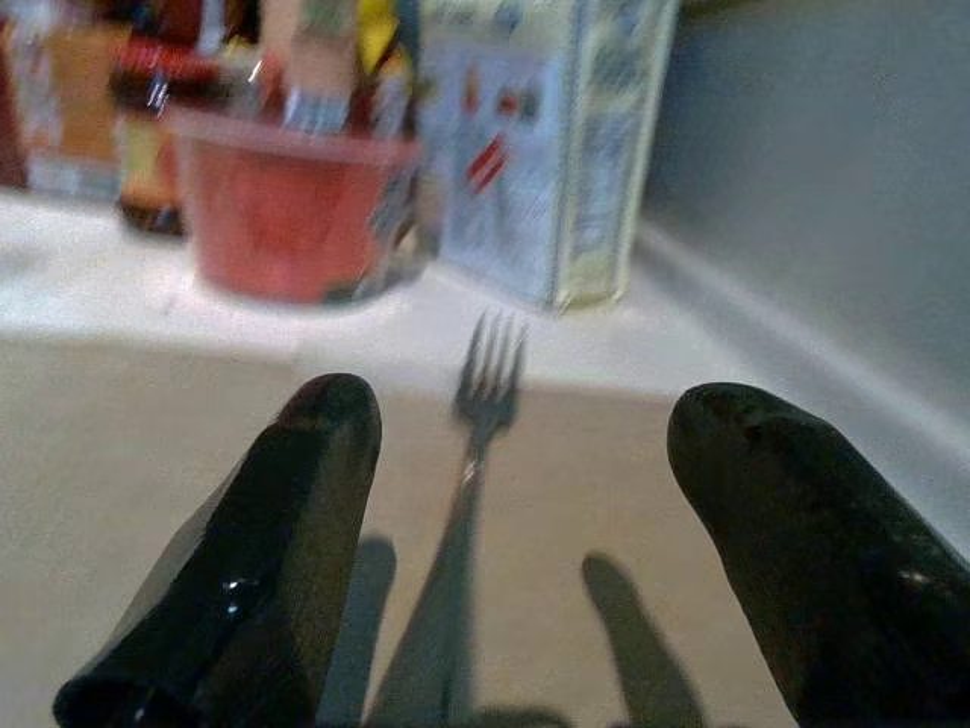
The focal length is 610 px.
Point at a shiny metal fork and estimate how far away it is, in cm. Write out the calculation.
Pixel: (487, 398)
Opposite edges: (455, 396), (518, 408)
Apparent size = sqrt((518 - 455)^2 + (408 - 396)^2) = 64 px
Physical size ≈ 2.6 cm
Depth = focal length * physical size / apparent size = 610 * 2.6 / 64 = 24.8 cm
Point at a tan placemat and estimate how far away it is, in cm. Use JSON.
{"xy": [123, 436], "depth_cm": 18.8}
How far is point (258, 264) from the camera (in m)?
0.301
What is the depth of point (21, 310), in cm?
25.8
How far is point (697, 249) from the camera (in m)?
0.427
